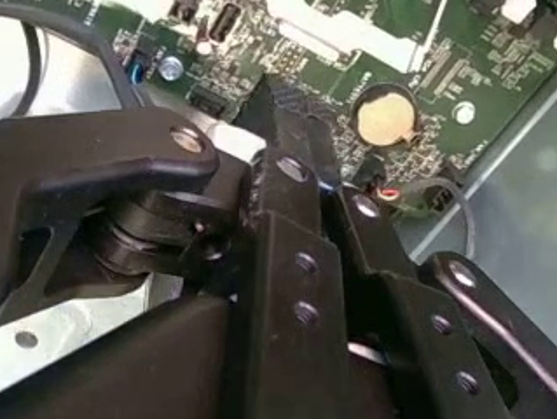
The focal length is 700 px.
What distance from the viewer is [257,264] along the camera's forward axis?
8.8cm

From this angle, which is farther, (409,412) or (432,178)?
(432,178)

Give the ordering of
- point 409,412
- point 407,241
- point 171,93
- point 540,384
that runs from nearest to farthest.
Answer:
point 409,412
point 540,384
point 171,93
point 407,241

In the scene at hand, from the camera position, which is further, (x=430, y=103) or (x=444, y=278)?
(x=430, y=103)

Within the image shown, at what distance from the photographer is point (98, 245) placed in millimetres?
109

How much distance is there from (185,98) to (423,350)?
0.162 m

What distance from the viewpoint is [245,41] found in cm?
22.3

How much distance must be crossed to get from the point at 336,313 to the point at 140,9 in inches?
6.20

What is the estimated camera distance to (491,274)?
22.3cm

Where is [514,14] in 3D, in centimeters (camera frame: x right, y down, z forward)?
(6.8, -5.7, 20.2)

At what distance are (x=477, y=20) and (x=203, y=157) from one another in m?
0.143

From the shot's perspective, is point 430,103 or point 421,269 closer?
point 421,269

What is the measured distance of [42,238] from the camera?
0.312 ft

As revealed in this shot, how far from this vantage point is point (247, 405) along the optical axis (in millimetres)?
66

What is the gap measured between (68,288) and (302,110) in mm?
73

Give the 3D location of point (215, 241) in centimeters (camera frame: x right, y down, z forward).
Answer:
(-1.1, 0.5, 11.8)

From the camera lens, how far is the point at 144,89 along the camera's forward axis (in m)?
0.237

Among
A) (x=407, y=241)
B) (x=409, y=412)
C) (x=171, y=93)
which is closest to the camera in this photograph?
(x=409, y=412)

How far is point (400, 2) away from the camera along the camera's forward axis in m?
0.218

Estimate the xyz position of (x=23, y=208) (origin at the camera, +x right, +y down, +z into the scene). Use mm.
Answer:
(-31, 0, 81)

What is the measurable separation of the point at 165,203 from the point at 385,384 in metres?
0.043

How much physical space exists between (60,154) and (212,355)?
0.035 m

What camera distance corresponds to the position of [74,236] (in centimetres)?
10.9
